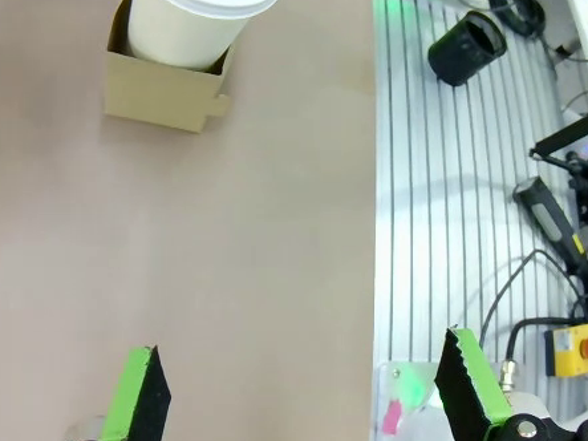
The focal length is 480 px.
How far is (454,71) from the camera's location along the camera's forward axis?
2.303 feet

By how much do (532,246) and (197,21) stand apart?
2.118ft

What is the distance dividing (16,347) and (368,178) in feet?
1.10

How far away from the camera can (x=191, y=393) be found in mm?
341

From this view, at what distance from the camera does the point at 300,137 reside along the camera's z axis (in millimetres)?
433

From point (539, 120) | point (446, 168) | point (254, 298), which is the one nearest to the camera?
point (254, 298)

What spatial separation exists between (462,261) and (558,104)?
0.46 metres

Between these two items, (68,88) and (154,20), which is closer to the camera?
(154,20)

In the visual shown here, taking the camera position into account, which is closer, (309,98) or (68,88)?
(68,88)

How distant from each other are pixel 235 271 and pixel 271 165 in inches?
3.91

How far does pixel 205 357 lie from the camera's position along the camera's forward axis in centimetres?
35.2

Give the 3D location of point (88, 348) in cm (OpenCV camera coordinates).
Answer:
(-15.1, 9.4, 32.2)

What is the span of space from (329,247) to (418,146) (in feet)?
1.07

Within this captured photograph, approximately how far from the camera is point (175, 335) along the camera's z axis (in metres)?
0.35

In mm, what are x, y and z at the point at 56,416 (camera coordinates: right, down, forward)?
(-172, 142, 300)

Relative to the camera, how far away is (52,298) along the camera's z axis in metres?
0.32

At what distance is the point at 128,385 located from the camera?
0.12 m

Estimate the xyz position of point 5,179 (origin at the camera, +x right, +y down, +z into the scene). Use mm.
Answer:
(-225, -33, 330)

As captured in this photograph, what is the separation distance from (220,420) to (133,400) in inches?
10.21

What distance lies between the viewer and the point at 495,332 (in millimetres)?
631

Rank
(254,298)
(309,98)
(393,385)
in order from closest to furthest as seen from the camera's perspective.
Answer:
(254,298) → (309,98) → (393,385)

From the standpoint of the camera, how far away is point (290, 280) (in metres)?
0.39

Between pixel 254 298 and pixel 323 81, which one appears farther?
pixel 323 81
